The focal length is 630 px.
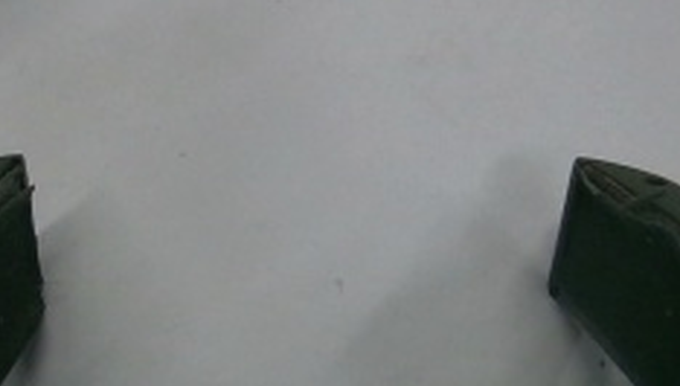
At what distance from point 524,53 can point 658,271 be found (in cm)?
6.3

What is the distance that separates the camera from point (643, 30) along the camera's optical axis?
0.135 metres

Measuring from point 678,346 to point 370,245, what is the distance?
4.6cm

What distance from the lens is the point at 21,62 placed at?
4.45 inches

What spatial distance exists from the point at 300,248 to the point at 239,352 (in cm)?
2.0

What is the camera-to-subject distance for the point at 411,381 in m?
0.098

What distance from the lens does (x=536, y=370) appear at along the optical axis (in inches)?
4.02

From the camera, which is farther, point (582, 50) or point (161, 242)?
point (582, 50)

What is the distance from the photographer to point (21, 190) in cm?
8.0

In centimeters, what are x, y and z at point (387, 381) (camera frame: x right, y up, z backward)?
(0.7, -2.9, -9.8)

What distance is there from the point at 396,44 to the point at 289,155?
33mm

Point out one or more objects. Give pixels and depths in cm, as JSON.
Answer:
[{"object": "mat", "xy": [294, 27], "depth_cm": 12.5}]

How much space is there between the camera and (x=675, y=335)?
0.075 metres

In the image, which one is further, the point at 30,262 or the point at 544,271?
the point at 544,271

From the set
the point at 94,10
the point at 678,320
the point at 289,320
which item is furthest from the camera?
the point at 94,10

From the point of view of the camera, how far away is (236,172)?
10.9 centimetres

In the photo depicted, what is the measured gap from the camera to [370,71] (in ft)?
0.402

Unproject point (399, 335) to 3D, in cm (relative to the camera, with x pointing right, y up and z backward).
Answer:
(0.9, -2.2, -10.1)
